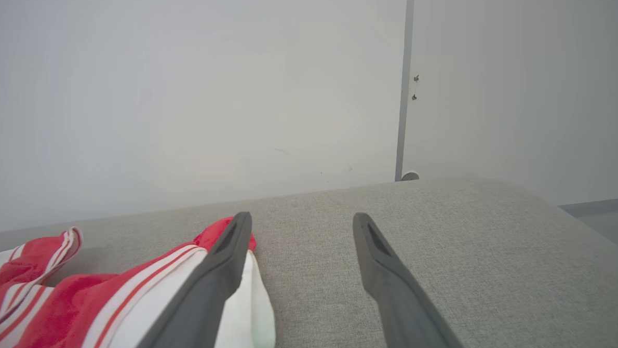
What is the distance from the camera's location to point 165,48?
40.5 centimetres

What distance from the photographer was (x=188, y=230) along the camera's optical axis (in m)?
0.316

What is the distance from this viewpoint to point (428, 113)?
0.521m

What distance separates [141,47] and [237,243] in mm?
467

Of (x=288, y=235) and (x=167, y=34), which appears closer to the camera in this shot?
(x=288, y=235)

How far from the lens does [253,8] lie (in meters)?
0.390

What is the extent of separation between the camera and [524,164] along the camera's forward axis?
582 millimetres

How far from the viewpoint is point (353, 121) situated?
1.578 ft

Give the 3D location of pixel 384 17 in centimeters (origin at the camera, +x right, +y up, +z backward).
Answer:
(11.9, 24.7, -40.6)

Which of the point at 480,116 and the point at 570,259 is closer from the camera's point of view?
the point at 570,259

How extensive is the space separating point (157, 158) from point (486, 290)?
1.754 feet

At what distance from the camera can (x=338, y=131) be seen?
48.7 cm

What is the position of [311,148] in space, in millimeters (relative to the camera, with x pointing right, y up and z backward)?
(6, 49, -498)

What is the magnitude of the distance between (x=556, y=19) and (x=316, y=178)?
1.731ft

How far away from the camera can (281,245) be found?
0.273 m

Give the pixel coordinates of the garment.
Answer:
(71, 300)

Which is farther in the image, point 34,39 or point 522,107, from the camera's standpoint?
point 522,107

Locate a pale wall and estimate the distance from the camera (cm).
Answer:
(175, 93), 43.7 cm

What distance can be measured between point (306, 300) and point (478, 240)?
18.2 centimetres
